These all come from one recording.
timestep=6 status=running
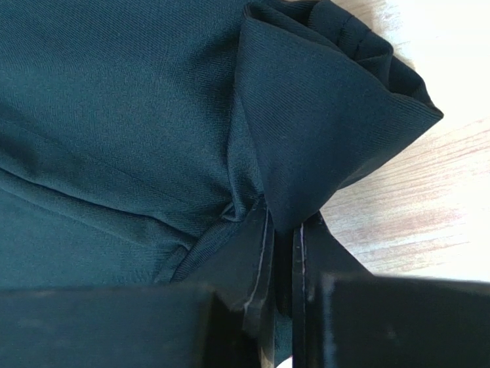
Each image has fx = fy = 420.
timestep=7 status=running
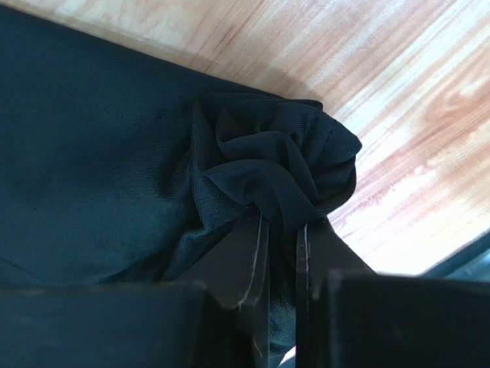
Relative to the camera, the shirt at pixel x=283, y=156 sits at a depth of 14 cm.
